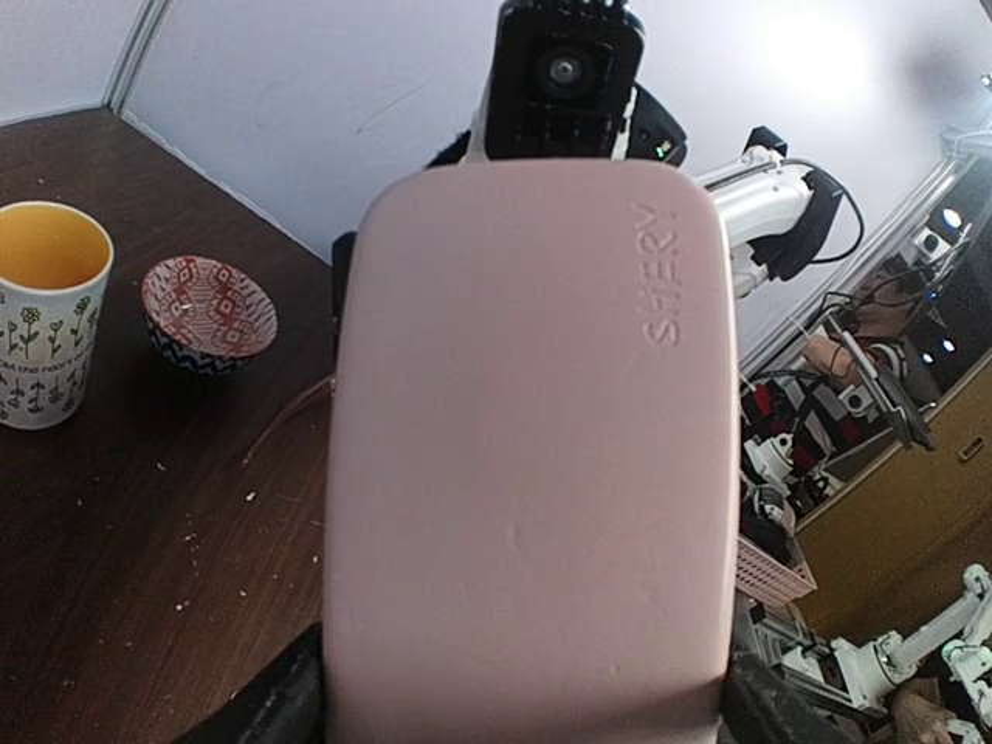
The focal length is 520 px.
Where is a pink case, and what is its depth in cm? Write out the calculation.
Pixel: (532, 504)
Edges: (330, 452), (737, 452)
Apparent size = 737 - 330 = 407 px
Physical size ≈ 6.4 cm
Depth = focal length × physical size / apparent size = 520 × 6.4 / 407 = 8.2 cm
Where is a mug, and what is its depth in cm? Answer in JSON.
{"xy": [64, 270], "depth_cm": 24.1}
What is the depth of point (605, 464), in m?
0.077
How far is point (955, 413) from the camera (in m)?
1.688
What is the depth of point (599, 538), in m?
0.075
